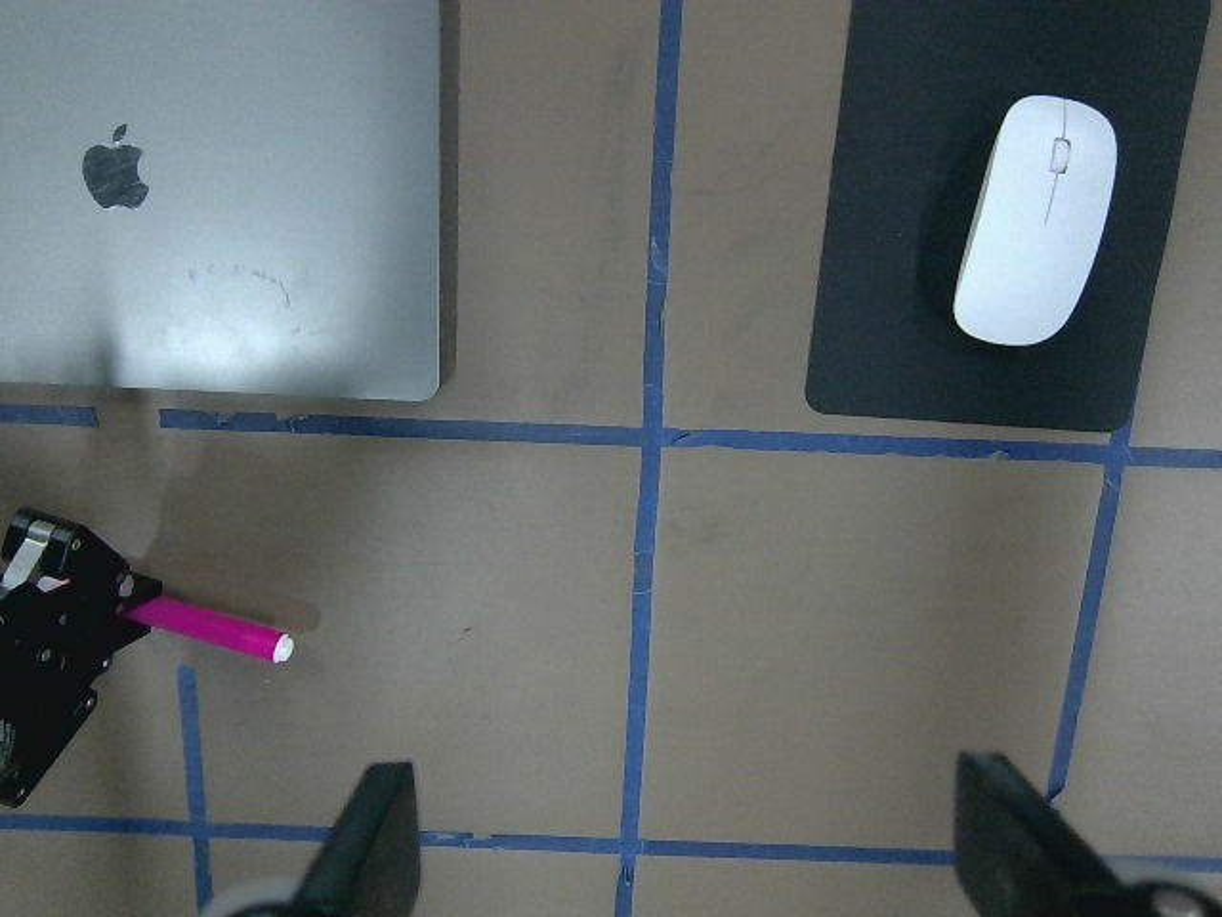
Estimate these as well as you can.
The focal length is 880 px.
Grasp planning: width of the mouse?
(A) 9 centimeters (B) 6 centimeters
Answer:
(B)
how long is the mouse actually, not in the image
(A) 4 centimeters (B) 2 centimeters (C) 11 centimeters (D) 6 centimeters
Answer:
(C)
